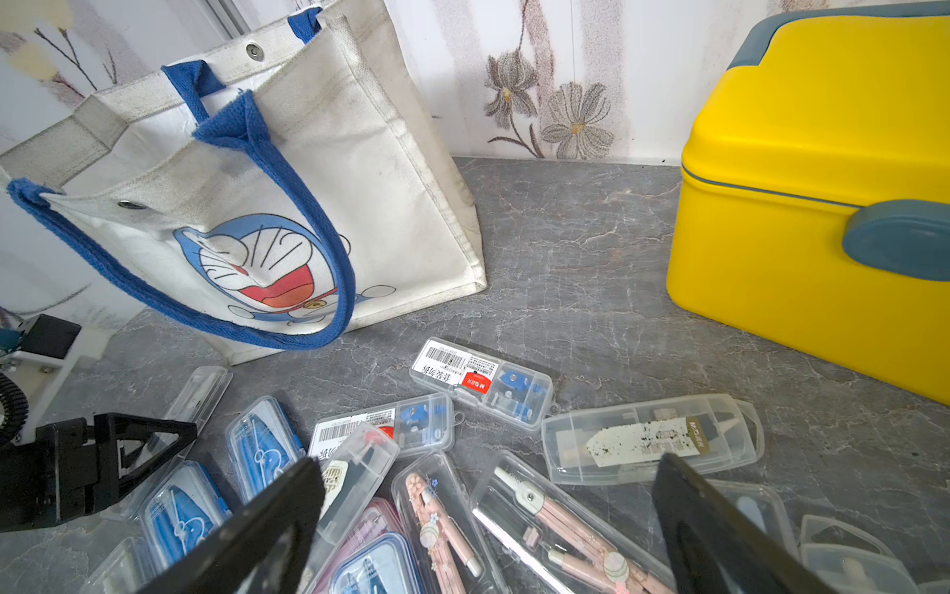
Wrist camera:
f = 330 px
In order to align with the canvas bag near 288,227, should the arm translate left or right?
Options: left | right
left
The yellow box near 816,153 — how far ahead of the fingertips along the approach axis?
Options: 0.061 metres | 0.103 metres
0.103 metres
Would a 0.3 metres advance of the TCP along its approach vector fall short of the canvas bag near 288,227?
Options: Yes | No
No
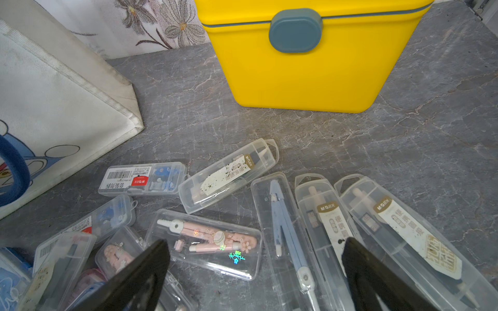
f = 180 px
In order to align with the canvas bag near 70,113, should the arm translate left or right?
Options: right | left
left
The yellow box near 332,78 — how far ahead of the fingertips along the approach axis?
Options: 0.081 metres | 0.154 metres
0.154 metres
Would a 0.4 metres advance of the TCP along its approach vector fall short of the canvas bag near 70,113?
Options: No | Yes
No
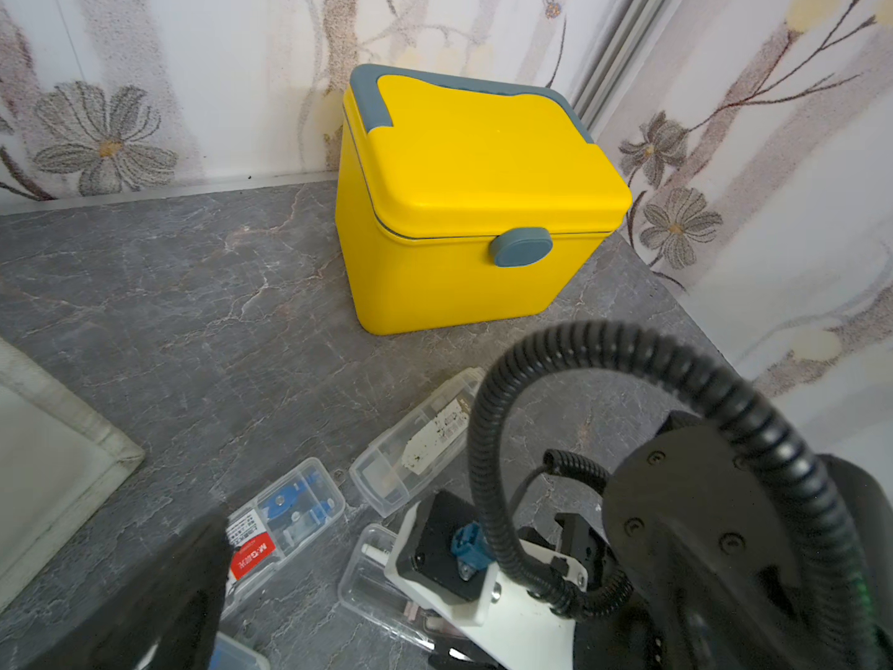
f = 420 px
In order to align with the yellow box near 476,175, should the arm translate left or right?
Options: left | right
right
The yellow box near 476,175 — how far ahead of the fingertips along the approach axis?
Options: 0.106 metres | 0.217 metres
0.217 metres
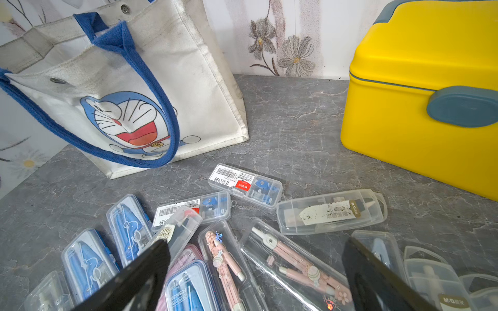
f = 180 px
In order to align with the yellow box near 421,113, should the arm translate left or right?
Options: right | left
right
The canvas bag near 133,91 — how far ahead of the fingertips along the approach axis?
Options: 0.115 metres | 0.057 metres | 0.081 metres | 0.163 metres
0.163 metres
